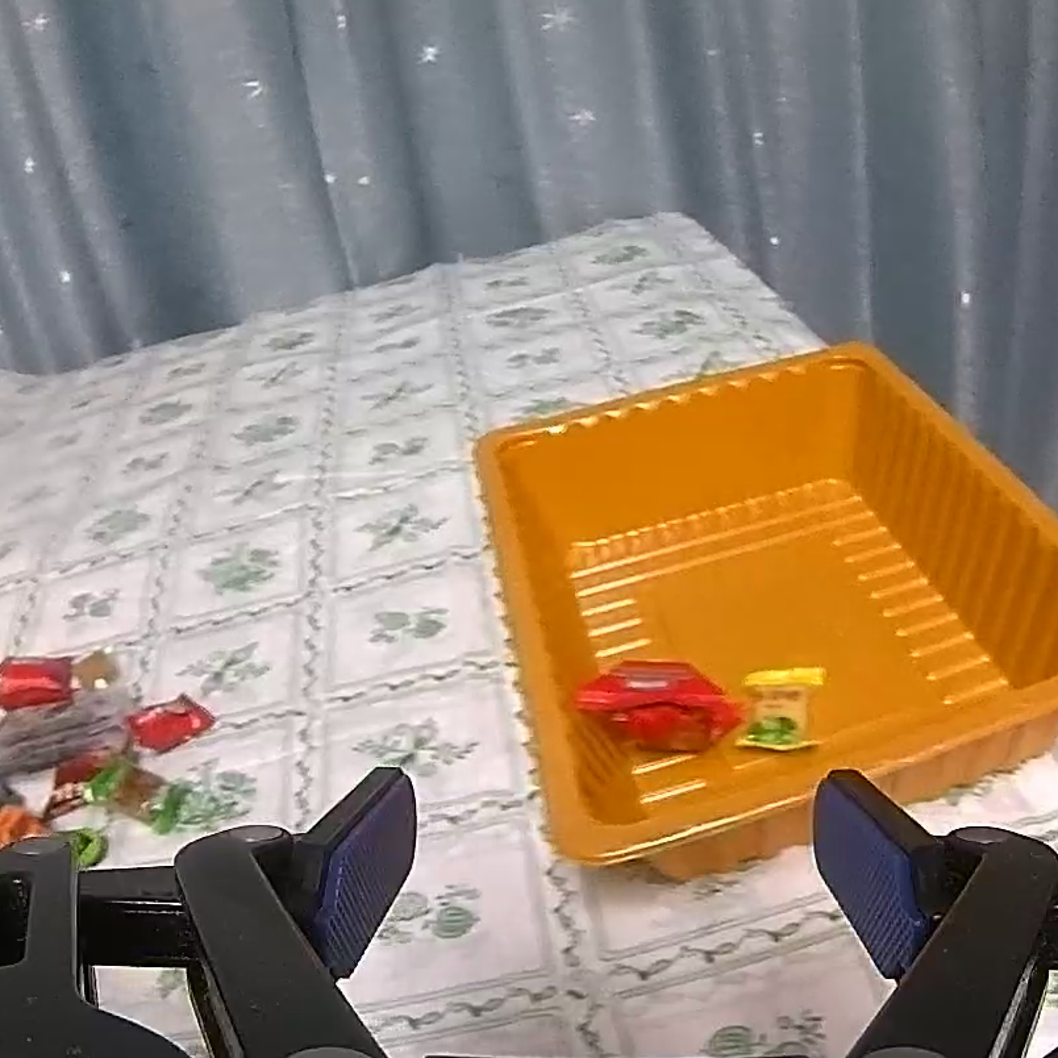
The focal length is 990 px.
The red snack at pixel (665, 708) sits 35.2 cm from the camera.
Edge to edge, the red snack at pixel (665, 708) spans 3.5 cm.
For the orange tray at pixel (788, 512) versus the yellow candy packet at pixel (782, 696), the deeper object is the orange tray.
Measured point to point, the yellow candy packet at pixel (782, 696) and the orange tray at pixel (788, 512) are 14.5 cm apart.
